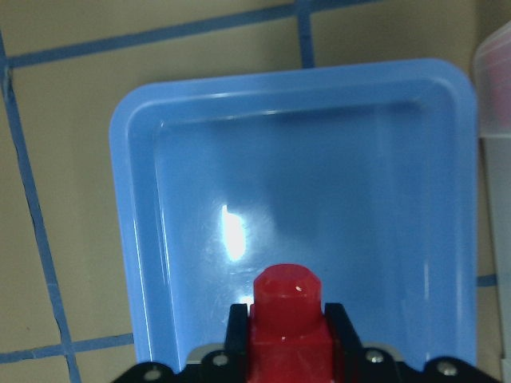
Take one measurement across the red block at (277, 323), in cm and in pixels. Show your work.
Physical span ≈ 2.9 cm
Edge pixels: (249, 323), (327, 323)
Span in the image = 327 − 249 = 78 px
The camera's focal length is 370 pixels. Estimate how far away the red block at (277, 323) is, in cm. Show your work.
Distance = focal length × physical span / span in the image = 370 × 2.9 / 78 = 13.8 cm
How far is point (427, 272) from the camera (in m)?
0.30
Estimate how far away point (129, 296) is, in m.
0.28
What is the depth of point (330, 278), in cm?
30.7
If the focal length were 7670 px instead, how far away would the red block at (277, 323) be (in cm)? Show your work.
Distance = focal length × physical span / span in the image = 7670 × 2.9 / 78 = 285.2 cm
